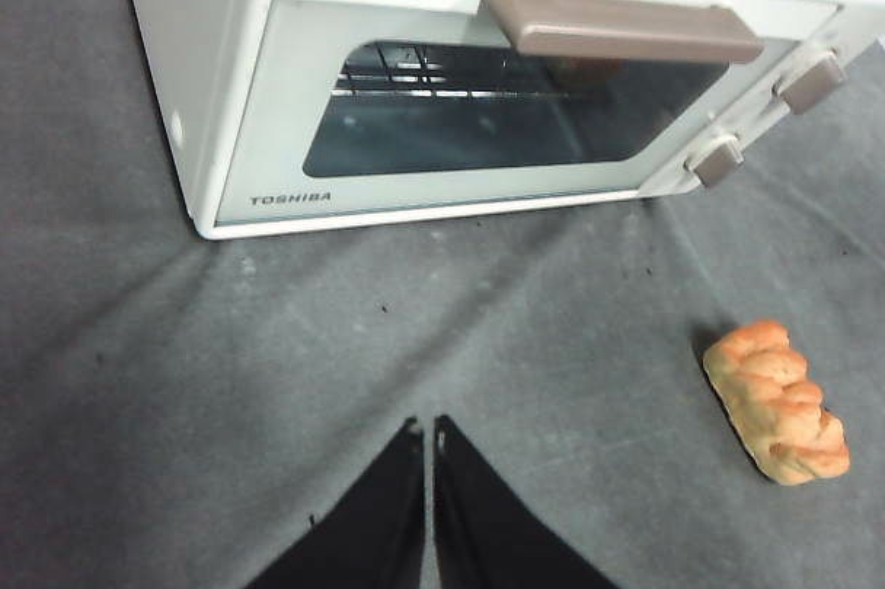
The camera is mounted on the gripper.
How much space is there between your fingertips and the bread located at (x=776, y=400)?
The bread located at (x=776, y=400) is 34.9 cm away.
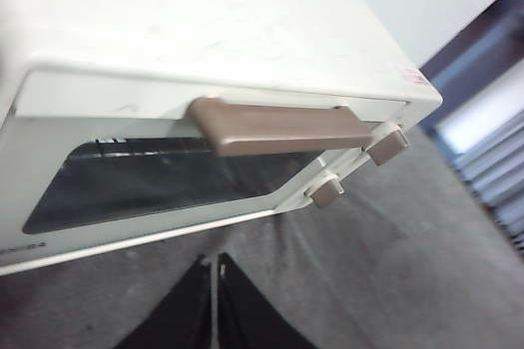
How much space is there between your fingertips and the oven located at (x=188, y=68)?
The oven located at (x=188, y=68) is 8.2 cm away.
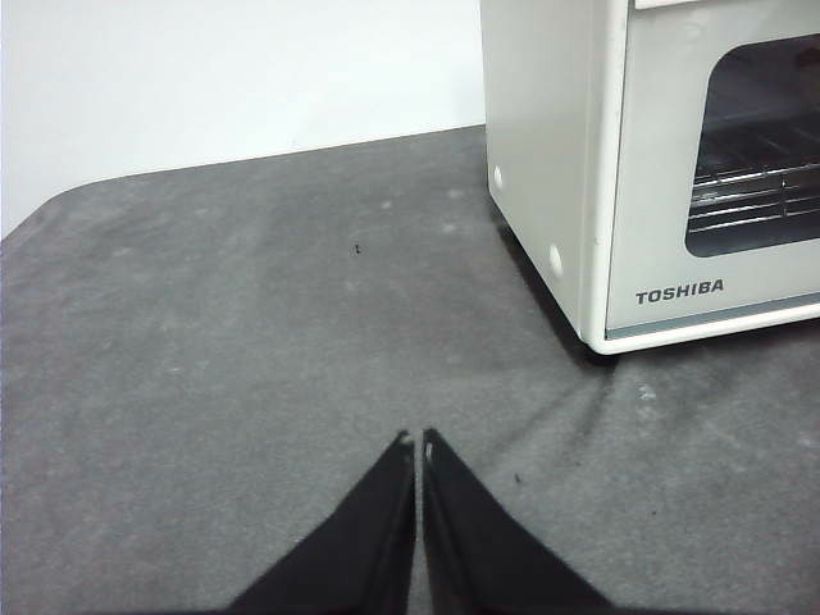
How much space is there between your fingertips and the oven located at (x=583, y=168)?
The oven located at (x=583, y=168) is 15.5 cm away.
